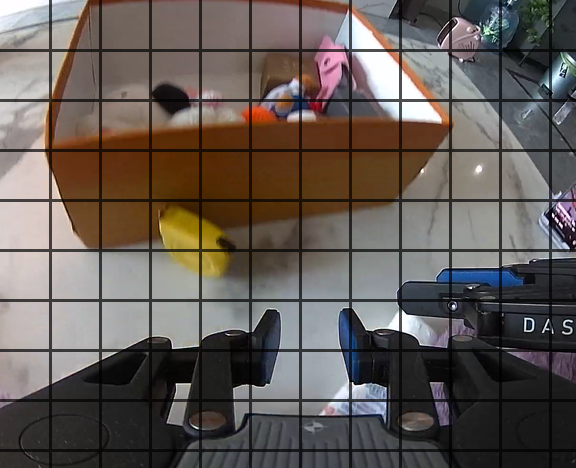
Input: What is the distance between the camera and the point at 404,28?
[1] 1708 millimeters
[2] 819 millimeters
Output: 1
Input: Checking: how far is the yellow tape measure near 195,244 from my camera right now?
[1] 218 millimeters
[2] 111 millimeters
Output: 1
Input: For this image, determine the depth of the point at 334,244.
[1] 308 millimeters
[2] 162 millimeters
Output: 1
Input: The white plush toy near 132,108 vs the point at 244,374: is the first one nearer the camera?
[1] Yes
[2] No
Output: 2
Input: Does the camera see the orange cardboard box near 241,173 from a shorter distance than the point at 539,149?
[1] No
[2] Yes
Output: 2
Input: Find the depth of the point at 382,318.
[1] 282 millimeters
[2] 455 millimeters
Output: 1
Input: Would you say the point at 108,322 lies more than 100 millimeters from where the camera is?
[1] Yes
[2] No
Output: 1
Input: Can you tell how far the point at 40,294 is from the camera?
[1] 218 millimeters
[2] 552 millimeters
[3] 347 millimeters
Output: 1
